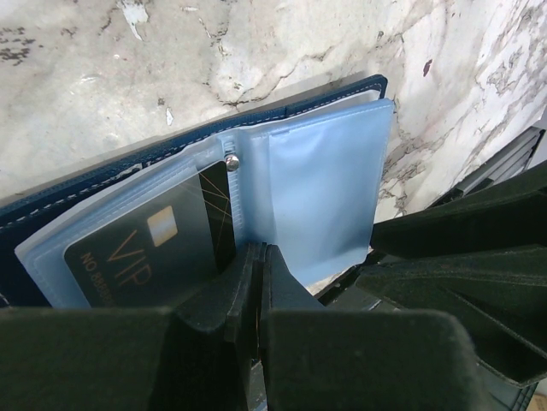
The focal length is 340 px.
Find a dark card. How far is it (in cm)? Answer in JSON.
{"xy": [150, 257], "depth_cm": 9.9}
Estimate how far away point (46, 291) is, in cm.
8.1
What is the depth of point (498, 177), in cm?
49.2
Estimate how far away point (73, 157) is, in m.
0.086
